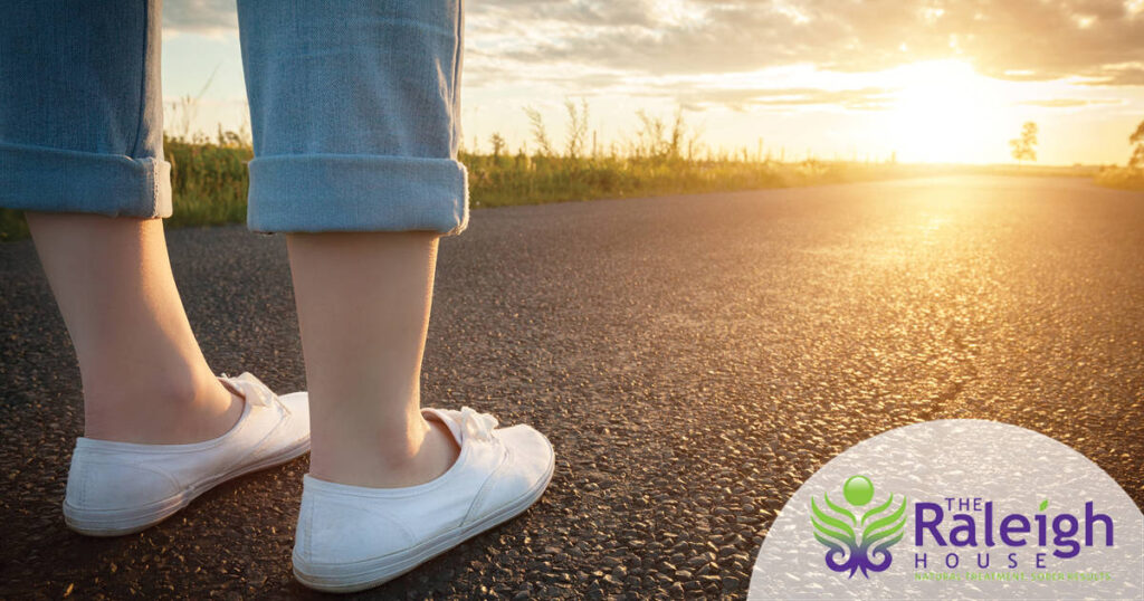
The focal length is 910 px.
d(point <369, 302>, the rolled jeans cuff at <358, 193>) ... 75 mm
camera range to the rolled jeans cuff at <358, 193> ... 551 mm
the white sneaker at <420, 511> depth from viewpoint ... 654 mm
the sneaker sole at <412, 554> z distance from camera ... 650 mm
